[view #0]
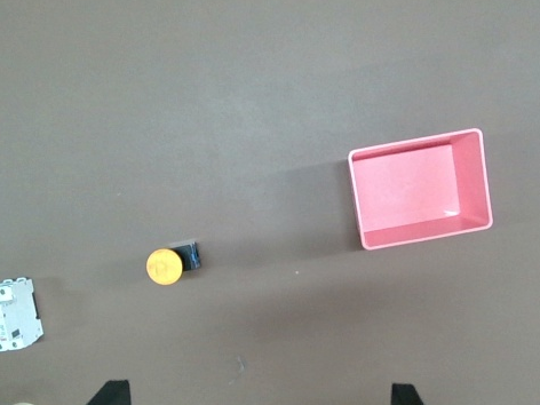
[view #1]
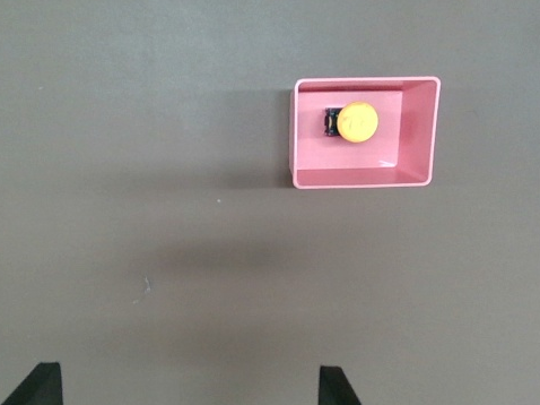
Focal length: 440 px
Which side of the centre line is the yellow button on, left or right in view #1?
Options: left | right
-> right
